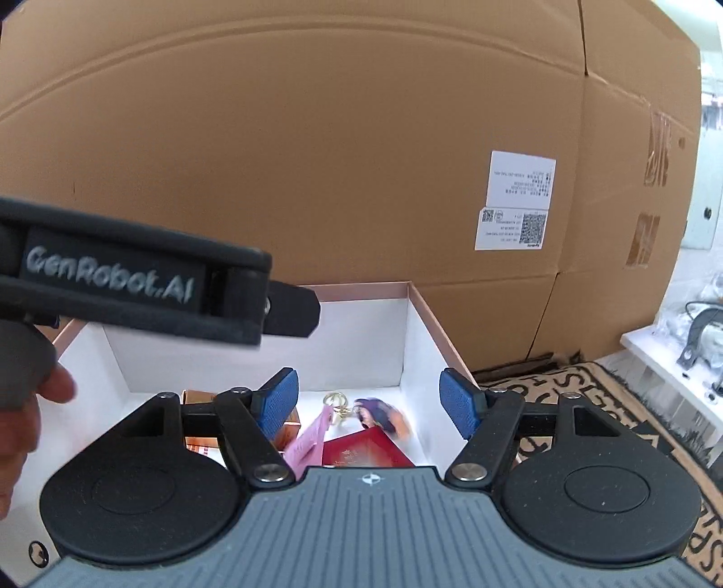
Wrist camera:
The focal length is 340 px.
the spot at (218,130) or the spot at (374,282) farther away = the spot at (374,282)
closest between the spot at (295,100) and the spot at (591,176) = the spot at (295,100)
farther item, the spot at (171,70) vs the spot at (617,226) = the spot at (617,226)
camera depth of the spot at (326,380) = 0.312 metres
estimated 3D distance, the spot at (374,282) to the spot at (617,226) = 0.295 metres
